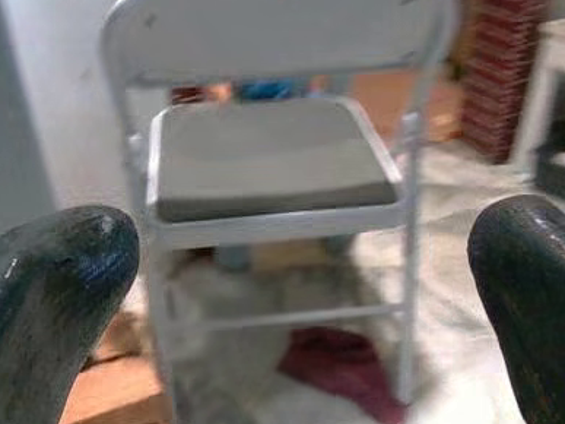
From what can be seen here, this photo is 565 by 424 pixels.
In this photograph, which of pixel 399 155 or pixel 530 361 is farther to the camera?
pixel 399 155

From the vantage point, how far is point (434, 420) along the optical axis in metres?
1.00

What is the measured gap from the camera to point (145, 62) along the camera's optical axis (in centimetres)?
70.2

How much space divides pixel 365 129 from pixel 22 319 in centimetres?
97.3

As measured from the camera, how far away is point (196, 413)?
99.7 cm

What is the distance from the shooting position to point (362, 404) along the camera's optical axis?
40.16 inches

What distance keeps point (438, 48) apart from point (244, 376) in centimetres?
64.6

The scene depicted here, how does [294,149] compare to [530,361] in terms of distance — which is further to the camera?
[294,149]

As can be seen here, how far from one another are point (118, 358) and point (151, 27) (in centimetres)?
48.1

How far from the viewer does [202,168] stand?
913mm

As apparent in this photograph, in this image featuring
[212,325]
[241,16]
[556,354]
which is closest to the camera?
[556,354]

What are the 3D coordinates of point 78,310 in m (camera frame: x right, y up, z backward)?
(-0.029, -0.014, -0.081)

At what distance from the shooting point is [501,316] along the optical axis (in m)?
0.10

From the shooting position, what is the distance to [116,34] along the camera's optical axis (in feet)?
2.13

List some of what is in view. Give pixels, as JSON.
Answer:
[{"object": "red cloth", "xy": [345, 369]}]

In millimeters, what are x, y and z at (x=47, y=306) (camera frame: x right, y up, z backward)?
(-30, -12, -72)

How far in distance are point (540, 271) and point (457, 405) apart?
1.03m

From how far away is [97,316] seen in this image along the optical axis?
8.8 cm
